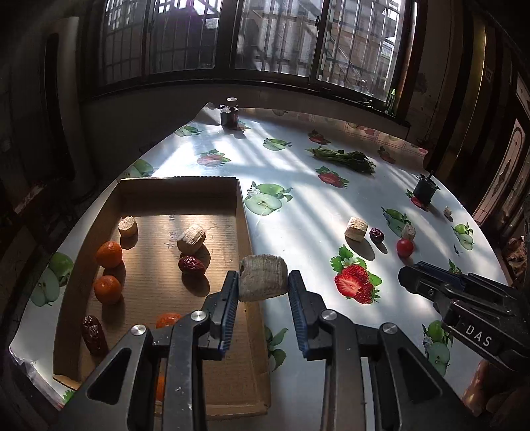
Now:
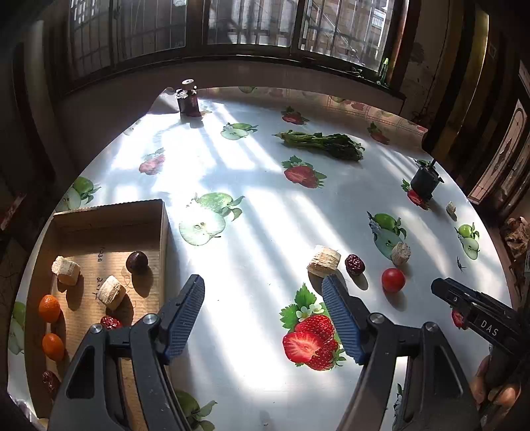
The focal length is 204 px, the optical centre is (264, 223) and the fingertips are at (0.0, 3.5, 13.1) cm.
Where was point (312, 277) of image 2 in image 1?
[348, 239]
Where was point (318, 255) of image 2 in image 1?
[353, 221]
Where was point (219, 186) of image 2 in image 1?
[271, 180]
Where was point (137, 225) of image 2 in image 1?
[207, 197]
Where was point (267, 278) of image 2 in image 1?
[317, 238]
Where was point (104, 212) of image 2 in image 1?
[177, 182]
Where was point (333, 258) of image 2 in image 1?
[364, 224]
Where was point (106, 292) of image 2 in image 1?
[191, 235]
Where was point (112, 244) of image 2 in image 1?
[180, 209]
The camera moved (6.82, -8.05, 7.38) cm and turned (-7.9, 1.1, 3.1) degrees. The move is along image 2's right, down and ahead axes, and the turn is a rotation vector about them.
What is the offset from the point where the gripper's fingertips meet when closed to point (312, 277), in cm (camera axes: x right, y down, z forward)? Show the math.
Match in image 1: (348, 239)
Lens distortion: small
With the camera's turn undone = (348, 239) rotated by (7.9, -1.1, -3.1) degrees = (343, 206)
Shift in y = 206 - 277 = -71 px
Pixels from centre = 206 - 223 = -17 px
Depth = (focal length × move down - pixels from centre × move ahead) / shift = (204 × (-8.05) - (-17) × 7.38) / (-71) = (-1642.2 - (-125.46)) / (-71) = -1516.74 / (-71) = 21.4 cm
Right of the camera ≈ 5.3 cm
Down from the camera ≈ 5.9 cm
From the fingertips = (right, down, depth) - fingertips = (5.3, 5.9, 21.4) - (0.0, 3.5, 13.1) = (5.3, 2.4, 8.3) cm
Would the fingertips close on that exact spot? no
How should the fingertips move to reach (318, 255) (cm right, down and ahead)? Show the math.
Match in image 1: (353, 221)
Lens distortion: small
With the camera's turn undone = (353, 221) rotated by (7.9, -1.1, -3.1) degrees = (348, 188)
Shift in y = 188 - 255 = -67 px
Pixels from centre = 188 - 223 = -35 px
Depth = (focal length × move down - pixels from centre × move ahead) / shift = (204 × (-8.05) - (-35) × 7.38) / (-67) = (-1642.2 - (-258.3)) / (-67) = -1383.9 / (-67) = 20.7 cm
Right of the camera ≈ 5.6 cm
Down from the camera ≈ 3.4 cm
From the fingertips = (right, down, depth) - fingertips = (5.6, 3.4, 20.7) - (0.0, 3.5, 13.1) = (5.6, -0.1, 7.6) cm
Would the fingertips close on that exact spot? no
